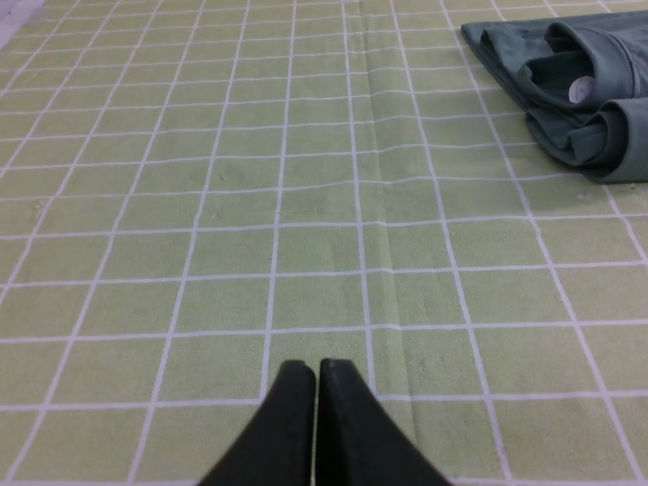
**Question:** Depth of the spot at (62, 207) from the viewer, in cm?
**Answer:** That's 37.4 centimetres.

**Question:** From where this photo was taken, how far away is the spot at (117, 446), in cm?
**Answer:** Roughly 24.6 centimetres.

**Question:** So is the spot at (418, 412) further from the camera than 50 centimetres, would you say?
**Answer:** No

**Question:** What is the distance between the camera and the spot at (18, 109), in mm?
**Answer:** It's 476 millimetres away.

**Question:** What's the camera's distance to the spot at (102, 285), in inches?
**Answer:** Close to 12.6 inches.

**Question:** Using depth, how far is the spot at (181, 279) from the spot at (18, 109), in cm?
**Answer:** It's about 25.9 centimetres.

